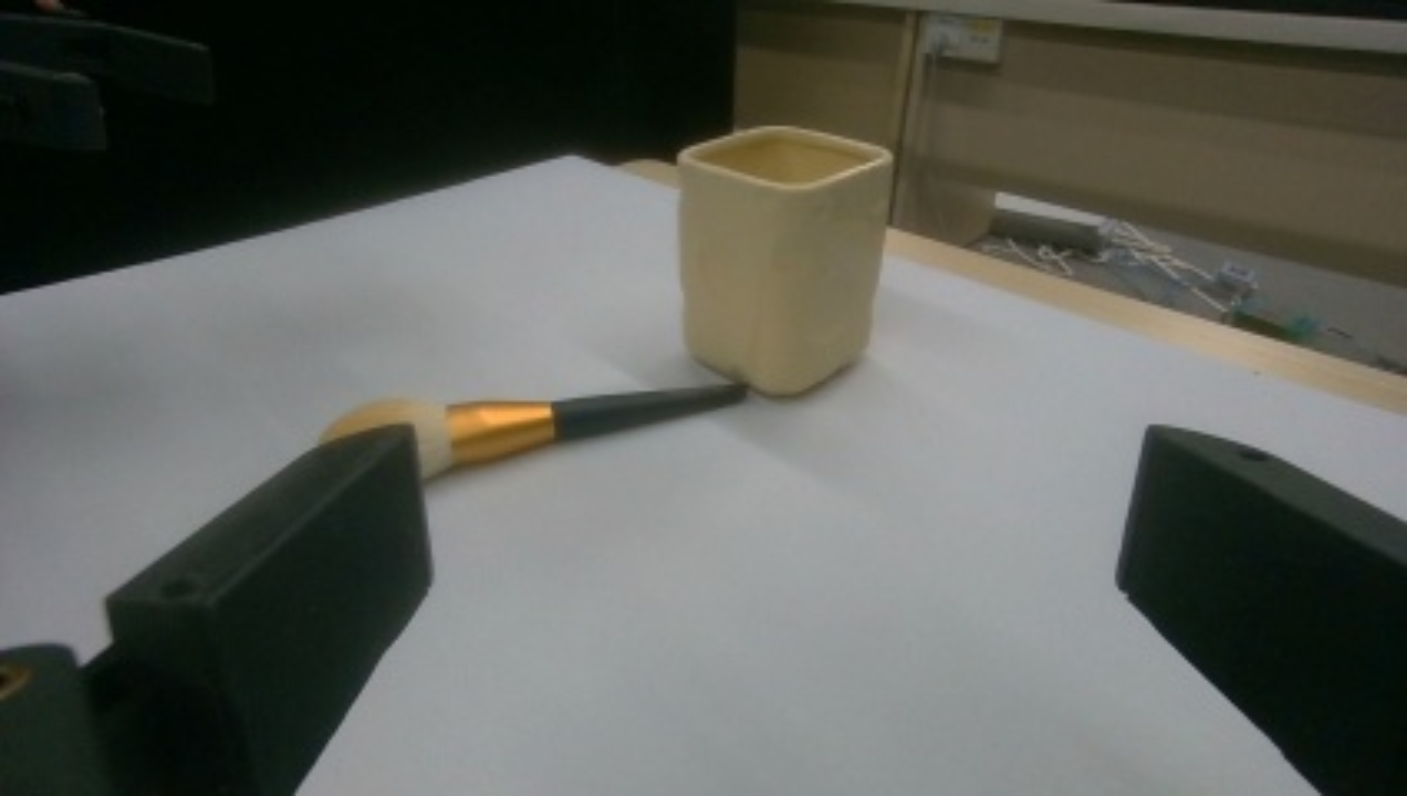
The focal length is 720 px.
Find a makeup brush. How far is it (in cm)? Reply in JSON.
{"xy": [476, 432], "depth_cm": 31.1}
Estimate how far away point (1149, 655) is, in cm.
23.8
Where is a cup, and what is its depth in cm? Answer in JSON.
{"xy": [817, 243], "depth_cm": 31.5}
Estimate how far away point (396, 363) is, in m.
0.394
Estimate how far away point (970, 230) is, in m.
2.156
